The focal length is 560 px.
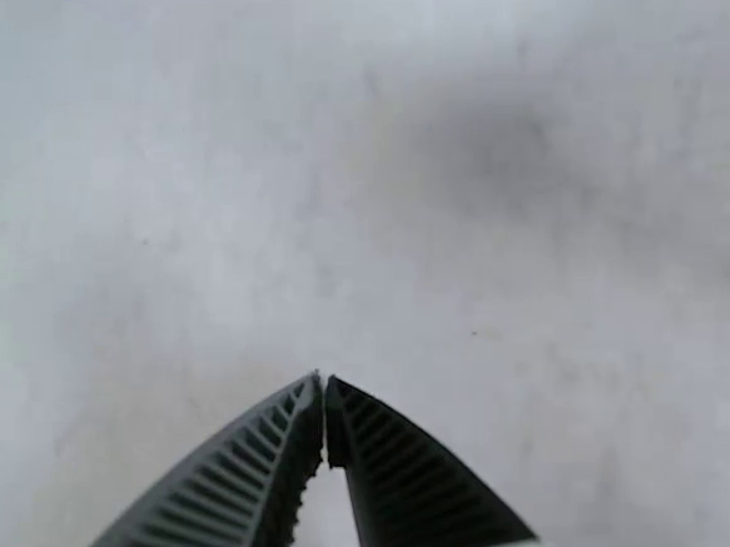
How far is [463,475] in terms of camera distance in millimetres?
92

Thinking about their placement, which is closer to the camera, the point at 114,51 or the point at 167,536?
the point at 167,536

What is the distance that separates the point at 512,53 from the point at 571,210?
0.193 feet

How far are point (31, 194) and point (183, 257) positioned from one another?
0.230 feet

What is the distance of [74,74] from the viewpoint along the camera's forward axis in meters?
0.224

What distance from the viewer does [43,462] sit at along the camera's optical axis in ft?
0.594

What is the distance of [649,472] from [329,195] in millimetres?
122

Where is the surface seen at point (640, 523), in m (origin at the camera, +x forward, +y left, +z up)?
(0.146, -0.071, -0.064)

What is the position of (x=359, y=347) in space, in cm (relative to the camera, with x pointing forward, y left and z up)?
(17.2, 0.2, -2.3)

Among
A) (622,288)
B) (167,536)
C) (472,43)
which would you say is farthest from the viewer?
(472,43)

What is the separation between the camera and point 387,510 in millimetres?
87

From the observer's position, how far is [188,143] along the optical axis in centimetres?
20.4

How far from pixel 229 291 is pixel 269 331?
0.066ft

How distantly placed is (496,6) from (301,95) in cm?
7.3

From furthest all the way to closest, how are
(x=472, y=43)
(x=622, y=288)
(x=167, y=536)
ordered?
(x=472, y=43)
(x=622, y=288)
(x=167, y=536)

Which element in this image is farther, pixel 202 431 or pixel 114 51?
pixel 114 51

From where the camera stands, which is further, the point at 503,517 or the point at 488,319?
the point at 488,319

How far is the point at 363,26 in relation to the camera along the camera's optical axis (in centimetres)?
20.4

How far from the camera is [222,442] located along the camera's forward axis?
0.326 ft

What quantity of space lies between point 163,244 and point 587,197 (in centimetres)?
13.9

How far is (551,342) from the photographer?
6.38 inches

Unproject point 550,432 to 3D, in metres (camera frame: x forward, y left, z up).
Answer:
(0.156, -0.051, -0.044)

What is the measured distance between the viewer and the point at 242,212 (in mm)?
192
